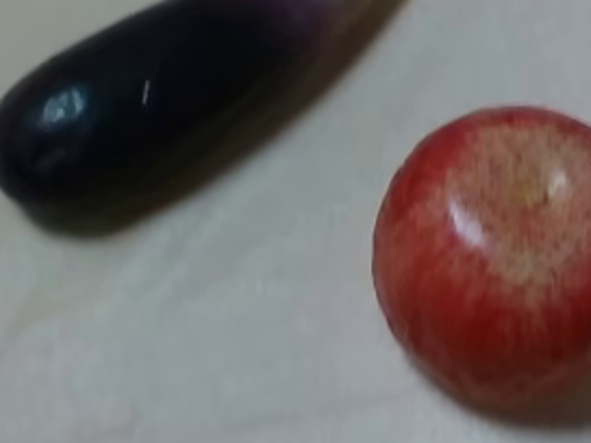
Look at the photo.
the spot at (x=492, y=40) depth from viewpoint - 42.9 centimetres
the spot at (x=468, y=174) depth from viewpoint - 33.4 centimetres
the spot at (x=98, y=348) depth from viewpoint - 38.1 centimetres
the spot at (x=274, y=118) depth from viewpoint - 41.3 centimetres
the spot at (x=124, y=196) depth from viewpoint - 39.0 centimetres
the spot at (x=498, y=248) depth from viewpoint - 32.5 centimetres
